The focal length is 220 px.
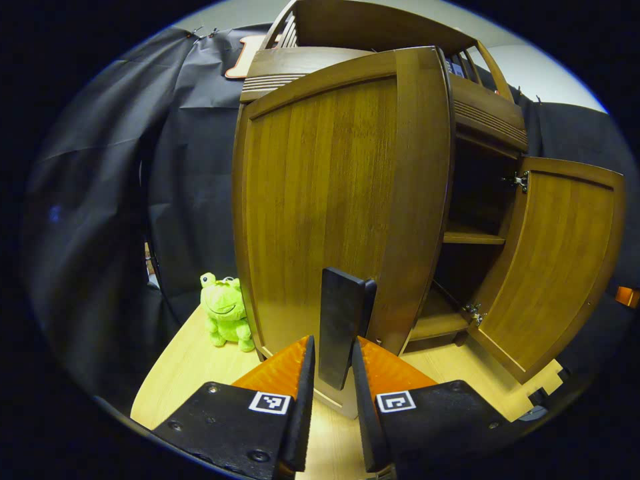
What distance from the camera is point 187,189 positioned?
455 mm

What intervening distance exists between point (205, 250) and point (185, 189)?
193 mm

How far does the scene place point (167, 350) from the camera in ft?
0.98

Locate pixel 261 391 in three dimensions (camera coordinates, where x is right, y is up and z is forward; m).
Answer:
(-0.026, -0.071, 0.066)

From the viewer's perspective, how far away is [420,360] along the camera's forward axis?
1.052ft

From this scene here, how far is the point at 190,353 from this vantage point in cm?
31.4

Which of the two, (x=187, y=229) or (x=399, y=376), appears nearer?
(x=399, y=376)

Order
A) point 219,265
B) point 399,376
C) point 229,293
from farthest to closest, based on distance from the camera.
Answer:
point 219,265 > point 229,293 > point 399,376

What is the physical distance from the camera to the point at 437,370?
288mm

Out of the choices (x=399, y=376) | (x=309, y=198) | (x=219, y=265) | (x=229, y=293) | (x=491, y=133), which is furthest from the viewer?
(x=219, y=265)

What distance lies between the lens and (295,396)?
6.4 cm

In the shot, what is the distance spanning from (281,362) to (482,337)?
1.283ft

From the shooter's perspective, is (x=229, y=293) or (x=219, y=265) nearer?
(x=229, y=293)

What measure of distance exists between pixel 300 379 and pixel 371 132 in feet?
0.47

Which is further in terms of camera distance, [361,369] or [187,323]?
[187,323]

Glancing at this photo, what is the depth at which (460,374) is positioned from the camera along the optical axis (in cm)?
26.3

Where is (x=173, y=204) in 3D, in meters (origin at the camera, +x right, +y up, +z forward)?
(-0.368, 0.102, 0.435)

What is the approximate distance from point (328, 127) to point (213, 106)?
557mm

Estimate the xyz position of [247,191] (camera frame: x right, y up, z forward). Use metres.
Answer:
(-0.075, 0.056, 0.206)

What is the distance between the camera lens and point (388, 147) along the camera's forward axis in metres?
0.09

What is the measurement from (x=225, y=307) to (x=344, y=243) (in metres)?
0.30

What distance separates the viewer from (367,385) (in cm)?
7.1

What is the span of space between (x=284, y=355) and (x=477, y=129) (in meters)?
0.36
